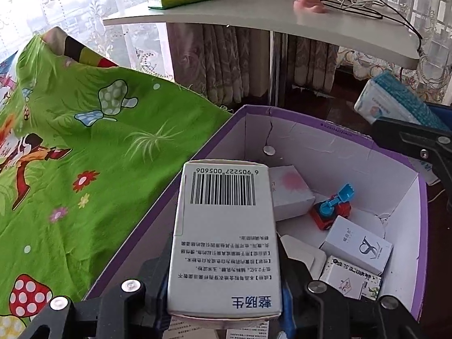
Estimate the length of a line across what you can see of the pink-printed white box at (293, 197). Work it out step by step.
Real span ≈ 7.2 cm
Edges: (289, 165), (296, 217)
Span in the image = √((296 - 289)² + (217 - 165)²) = 52 px
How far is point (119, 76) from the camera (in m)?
0.319
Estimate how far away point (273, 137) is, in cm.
33.3
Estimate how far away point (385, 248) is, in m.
0.245
